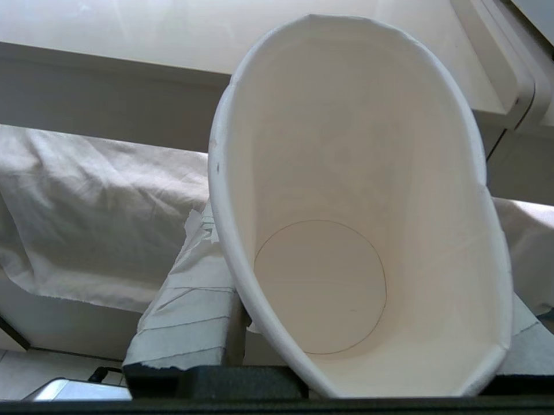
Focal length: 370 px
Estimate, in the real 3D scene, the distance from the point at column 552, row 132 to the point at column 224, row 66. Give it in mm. about 305 millimeters
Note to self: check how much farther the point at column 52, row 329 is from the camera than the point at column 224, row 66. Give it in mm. about 556 millimeters
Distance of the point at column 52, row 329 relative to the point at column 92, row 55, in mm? about 789 millimeters
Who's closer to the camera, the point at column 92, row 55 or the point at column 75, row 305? the point at column 92, row 55
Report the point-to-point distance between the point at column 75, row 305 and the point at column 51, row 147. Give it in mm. about 316 millimeters
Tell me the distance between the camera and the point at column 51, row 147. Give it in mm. about 697 millimeters
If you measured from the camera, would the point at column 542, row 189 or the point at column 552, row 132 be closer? the point at column 552, row 132
